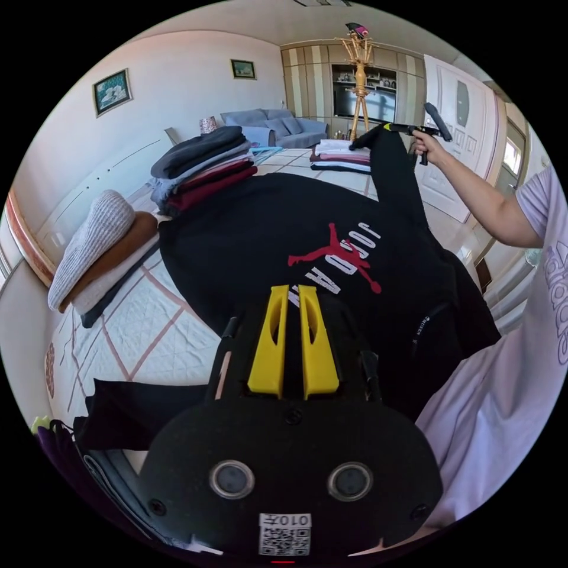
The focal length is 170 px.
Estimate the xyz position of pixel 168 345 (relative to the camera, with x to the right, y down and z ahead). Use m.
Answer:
(-0.197, 0.092, 0.227)

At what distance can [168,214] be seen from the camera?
493 mm

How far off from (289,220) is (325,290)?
0.200 meters

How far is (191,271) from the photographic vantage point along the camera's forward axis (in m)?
0.302

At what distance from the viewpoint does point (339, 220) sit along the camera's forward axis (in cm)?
35.2

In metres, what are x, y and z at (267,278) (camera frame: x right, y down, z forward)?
(-0.031, -0.018, 0.275)

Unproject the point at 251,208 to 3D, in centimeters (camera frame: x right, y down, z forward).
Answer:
(-9.4, -21.8, 41.0)

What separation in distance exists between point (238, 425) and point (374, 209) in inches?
19.39

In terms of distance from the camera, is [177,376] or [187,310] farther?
[187,310]

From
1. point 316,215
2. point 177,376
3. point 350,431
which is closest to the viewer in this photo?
point 350,431

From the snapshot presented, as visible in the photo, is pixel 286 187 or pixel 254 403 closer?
pixel 254 403

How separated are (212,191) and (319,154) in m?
0.467

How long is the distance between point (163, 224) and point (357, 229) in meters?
0.516

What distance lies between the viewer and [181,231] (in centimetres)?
37.8

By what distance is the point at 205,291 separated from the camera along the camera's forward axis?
0.894 ft

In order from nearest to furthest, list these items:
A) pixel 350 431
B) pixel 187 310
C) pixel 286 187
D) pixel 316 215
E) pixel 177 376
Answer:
1. pixel 350 431
2. pixel 177 376
3. pixel 187 310
4. pixel 316 215
5. pixel 286 187

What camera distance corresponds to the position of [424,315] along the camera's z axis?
229 mm

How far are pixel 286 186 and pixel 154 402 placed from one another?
598 mm

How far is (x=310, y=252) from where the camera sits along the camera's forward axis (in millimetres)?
301

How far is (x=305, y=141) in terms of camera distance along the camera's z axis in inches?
78.96

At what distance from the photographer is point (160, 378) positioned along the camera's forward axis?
0.643 ft

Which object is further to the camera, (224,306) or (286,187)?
(286,187)

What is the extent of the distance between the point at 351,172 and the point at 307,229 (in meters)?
0.485
